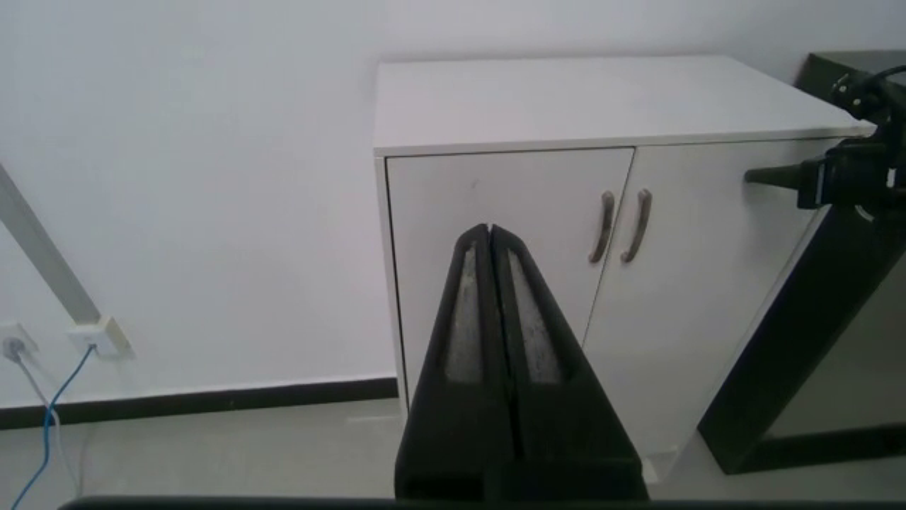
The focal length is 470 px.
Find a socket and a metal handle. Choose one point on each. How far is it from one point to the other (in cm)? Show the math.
Socket: at (102, 335), depth ≈ 89.0 cm
Metal handle: at (630, 252), depth ≈ 54.7 cm
Difference across the image ≈ 89.3 cm
Depth difference = 89.0 - 54.7 = 34.3 cm
Total distance = √(difference across the image² + depth difference²) = √(89.3² + 34.3²) = 95.7 cm
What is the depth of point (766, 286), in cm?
62.1
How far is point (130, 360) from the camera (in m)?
0.974
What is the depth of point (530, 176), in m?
0.466
